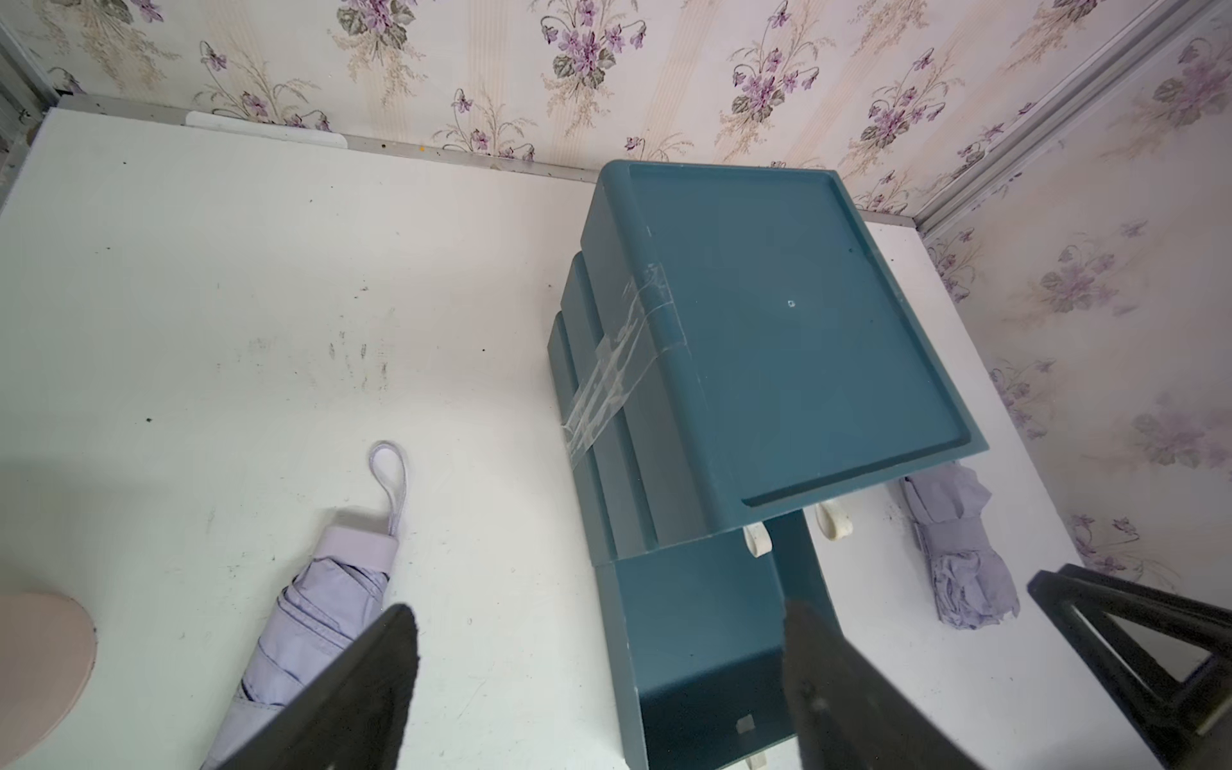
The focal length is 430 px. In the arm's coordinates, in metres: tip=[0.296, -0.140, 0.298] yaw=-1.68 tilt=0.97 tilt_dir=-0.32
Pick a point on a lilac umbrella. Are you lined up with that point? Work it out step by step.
Lilac umbrella: at (327, 605)
Going straight down, the gripper lands at: (501, 615)
Gap right in the picture ≈ -0.120 m
Gap up in the picture ≈ 0.006 m
Picture right, in the arm's axes = (cos(yaw), sin(yaw)) = (cos(-1.68), sin(-1.68)) = (-0.109, -0.994)
Picture up, in the arm's axes = (-sin(yaw), cos(yaw)) = (0.994, -0.109)
Move = gap right × picture right + gap up × picture up = -0.120 × (-0.109, -0.994) + 0.006 × (0.994, -0.109) = (0.019, 0.119) m
Target = tip + move = (0.296, -0.140) + (0.019, 0.119) = (0.315, -0.021) m
Distance to move = √(0.019² + 0.119²) = 0.121 m
Lined up (within 0.02 m)? 0.121 ≥ 0.02, so no
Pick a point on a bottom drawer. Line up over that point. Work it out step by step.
Bottom drawer: at (690, 600)
Going straight down, the gripper lands at: (501, 615)
Gap right in the picture ≈ 0.168 m
Gap up in the picture ≈ 0.012 m
Picture right, in the arm's axes = (cos(yaw), sin(yaw)) = (cos(-1.68), sin(-1.68)) = (-0.109, -0.994)
Picture up, in the arm's axes = (-sin(yaw), cos(yaw)) = (0.994, -0.109)
Move = gap right × picture right + gap up × picture up = 0.168 × (-0.109, -0.994) + 0.012 × (0.994, -0.109) = (-0.006, -0.168) m
Target = tip + move = (0.296, -0.140) + (-0.006, -0.168) = (0.290, -0.308) m
Distance to move = √((-0.006)² + (-0.168)²) = 0.168 m
Lined up before moving (within 0.02 m)? 0.168 ≥ 0.02, so no
